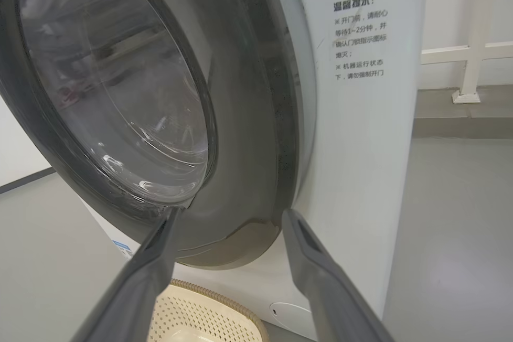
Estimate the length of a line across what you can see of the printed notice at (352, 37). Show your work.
True size ~ 3.2 cm
Opposite edges: (331, 37), (387, 39)
Size in the image = sqrt((387 - 331)**2 + (39 - 37)**2) = 56 px
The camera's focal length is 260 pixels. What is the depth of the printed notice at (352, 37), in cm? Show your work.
Depth = focal length * true size / size in the image = 260 * 3.2 / 56 = 14.9 cm
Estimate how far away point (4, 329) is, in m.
0.63
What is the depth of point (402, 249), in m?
0.53
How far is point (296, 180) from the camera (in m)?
0.19
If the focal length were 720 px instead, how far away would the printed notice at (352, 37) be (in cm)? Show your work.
Depth = focal length * true size / size in the image = 720 * 3.2 / 56 = 41.1 cm
